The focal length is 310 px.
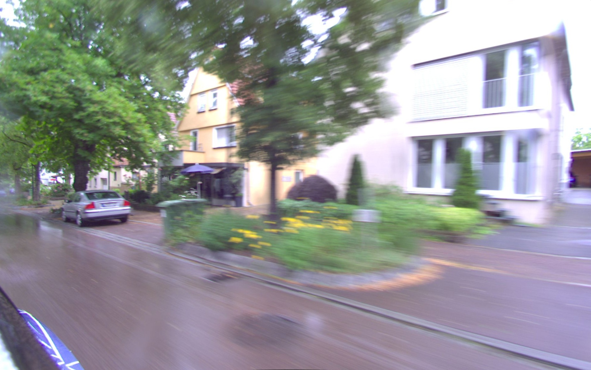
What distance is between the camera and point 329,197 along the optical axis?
11.0 meters

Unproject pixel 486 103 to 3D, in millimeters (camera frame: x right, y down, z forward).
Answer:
(6571, -2645, 10340)

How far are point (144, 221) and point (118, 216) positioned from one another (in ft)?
3.67

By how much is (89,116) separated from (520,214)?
1666 cm

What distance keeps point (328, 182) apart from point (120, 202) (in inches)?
335

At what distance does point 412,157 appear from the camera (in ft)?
39.8

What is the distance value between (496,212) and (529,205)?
0.98 m

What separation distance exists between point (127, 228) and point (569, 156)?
109 ft

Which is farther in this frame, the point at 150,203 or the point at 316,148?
the point at 150,203

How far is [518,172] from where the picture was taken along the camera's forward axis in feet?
32.5

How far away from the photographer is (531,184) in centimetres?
972

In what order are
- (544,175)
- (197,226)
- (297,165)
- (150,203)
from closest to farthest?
1. (297,165)
2. (197,226)
3. (544,175)
4. (150,203)

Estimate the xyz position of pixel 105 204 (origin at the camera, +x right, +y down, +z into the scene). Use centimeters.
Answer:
(-736, 78, 1219)

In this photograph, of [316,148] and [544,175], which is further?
[544,175]

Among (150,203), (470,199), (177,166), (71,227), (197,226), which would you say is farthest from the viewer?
(177,166)

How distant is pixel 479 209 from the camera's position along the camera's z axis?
31.3 ft

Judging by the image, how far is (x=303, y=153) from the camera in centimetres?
604

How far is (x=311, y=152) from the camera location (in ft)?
20.3

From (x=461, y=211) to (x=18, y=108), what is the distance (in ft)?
49.2

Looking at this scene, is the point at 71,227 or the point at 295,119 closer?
the point at 295,119

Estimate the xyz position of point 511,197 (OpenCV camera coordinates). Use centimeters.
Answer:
(708, 42, 984)

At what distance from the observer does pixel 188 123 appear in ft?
73.7

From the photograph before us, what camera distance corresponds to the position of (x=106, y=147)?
21311mm
